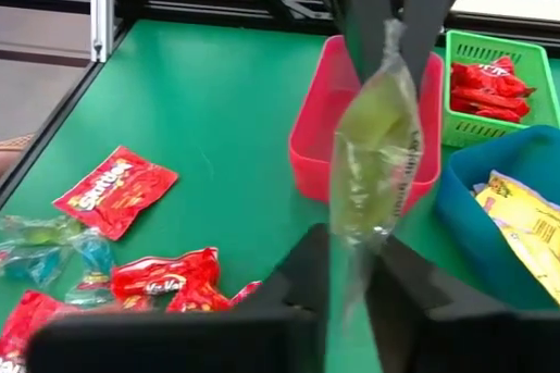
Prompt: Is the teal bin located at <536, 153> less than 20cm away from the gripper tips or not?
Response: no

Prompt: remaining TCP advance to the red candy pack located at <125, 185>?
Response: Roughly 21.6cm ahead of the tips.

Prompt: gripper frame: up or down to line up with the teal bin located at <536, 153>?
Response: It's down.

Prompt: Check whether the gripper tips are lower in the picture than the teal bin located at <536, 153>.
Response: Yes.

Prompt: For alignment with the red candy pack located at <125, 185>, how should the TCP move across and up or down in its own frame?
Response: Go 18.2cm left and 6.2cm down.

